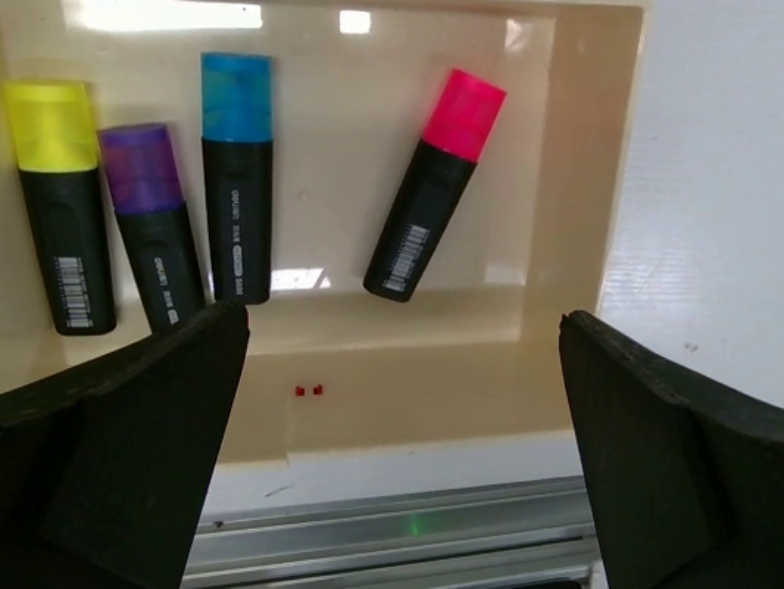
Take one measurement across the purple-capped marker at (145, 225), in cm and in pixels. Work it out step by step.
Real size ≈ 2.6 cm
Endpoints: (121, 232), (187, 216)
Apparent size = √((187 - 121)² + (232 - 216)²) = 68 px
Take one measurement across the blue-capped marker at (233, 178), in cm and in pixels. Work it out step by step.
Real size ≈ 2.6 cm
Endpoints: (205, 178), (271, 178)
Apparent size = 271 - 205 = 66 px
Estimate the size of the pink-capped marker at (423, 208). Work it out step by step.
Real size ≈ 10.3 cm
Endpoints: (386, 297), (479, 79)
Apparent size = √((479 - 386)² + (297 - 79)²) = 237 px
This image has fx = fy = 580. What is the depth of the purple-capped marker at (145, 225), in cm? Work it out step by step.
Depth = focal length · real size / apparent size = 580 · 2.6 / 68 = 22.2 cm
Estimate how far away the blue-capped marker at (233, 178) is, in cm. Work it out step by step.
Depth = focal length · real size / apparent size = 580 · 2.6 / 66 = 22.8 cm
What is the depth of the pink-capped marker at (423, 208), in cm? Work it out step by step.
Depth = focal length · real size / apparent size = 580 · 10.3 / 237 = 25.2 cm
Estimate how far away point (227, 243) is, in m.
0.240
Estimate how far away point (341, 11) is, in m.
0.230
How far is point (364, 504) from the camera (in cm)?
32.5
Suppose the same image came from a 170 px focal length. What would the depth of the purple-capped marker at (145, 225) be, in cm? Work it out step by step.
Depth = focal length · real size / apparent size = 170 · 2.6 / 68 = 6.5 cm
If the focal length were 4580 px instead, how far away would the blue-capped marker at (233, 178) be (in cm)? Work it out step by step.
Depth = focal length · real size / apparent size = 4580 · 2.6 / 66 = 180.4 cm
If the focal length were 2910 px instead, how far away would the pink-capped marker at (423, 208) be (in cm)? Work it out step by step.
Depth = focal length · real size / apparent size = 2910 · 10.3 / 237 = 126.5 cm
